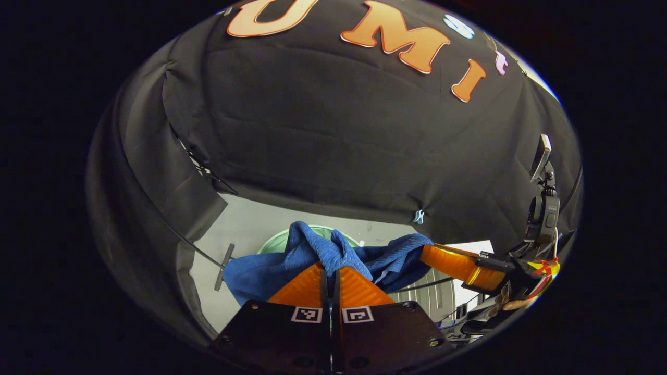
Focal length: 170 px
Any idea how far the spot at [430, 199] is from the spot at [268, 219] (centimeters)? 93 cm.
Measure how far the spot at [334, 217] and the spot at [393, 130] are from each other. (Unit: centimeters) 67 cm.
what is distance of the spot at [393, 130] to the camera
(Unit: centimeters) 58 cm.
